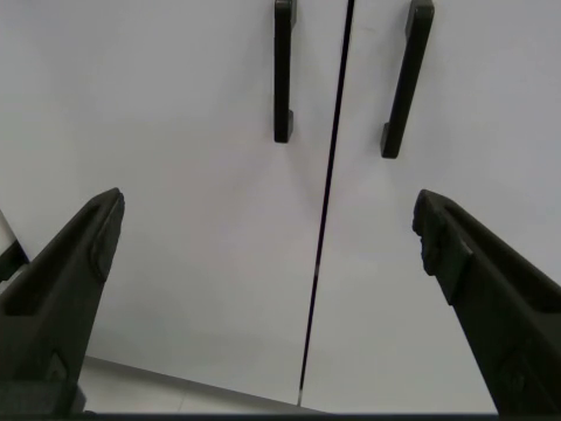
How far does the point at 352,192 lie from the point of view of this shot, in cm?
33.2 cm

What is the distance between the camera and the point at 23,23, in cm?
28.2 cm

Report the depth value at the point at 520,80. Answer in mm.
258 mm

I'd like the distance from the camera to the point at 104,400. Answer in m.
0.656 m

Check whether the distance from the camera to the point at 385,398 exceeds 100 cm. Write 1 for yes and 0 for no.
0

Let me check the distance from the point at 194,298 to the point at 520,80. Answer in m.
0.390 m

